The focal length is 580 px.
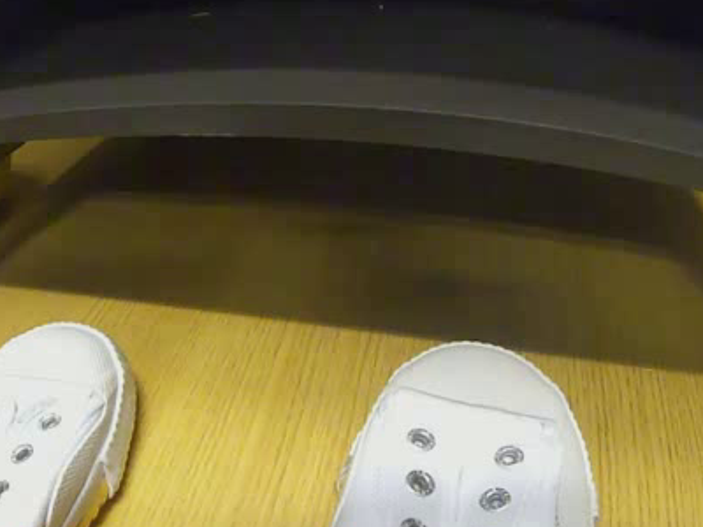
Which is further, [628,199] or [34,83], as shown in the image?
[628,199]

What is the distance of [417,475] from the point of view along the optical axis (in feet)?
0.502

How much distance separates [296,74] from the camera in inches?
8.16

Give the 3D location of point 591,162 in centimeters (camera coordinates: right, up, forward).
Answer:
(7.9, 4.0, 17.1)

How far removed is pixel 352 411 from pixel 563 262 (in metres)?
0.160

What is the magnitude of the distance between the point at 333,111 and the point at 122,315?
0.159 meters

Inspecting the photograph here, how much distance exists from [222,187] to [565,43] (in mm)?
233

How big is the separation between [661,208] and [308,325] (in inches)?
10.73

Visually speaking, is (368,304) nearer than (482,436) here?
No

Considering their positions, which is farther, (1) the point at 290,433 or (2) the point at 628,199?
(2) the point at 628,199

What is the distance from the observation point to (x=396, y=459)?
15.5cm

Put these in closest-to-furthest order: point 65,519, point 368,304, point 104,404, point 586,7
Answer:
1. point 65,519
2. point 104,404
3. point 368,304
4. point 586,7

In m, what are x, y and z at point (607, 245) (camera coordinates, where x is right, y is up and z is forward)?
(0.155, 0.018, 0.315)

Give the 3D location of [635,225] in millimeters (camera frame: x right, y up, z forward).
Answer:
(185, 34, 333)

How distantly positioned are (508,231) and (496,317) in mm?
80

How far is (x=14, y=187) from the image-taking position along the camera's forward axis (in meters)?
0.374

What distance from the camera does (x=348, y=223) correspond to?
32.2cm

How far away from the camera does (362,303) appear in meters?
0.269

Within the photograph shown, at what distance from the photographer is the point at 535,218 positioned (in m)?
0.332

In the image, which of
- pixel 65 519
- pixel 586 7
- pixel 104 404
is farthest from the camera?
pixel 586 7

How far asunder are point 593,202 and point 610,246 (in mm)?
52

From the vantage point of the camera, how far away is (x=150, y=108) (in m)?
0.186

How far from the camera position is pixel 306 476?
0.191 meters
